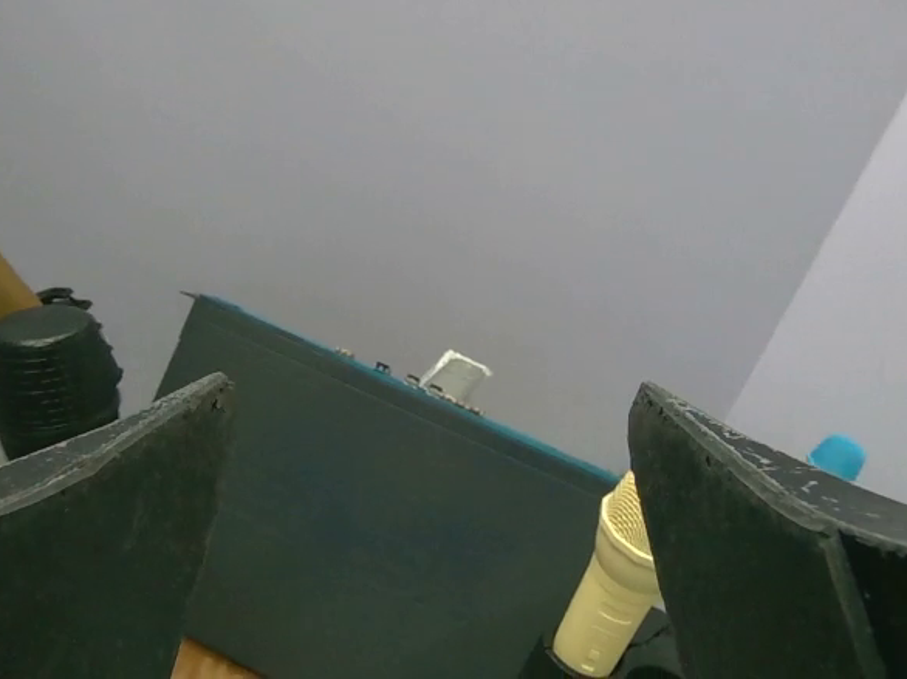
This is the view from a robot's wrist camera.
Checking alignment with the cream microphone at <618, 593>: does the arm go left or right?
Easy: right.
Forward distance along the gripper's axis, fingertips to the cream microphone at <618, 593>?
Still 1.6 cm.
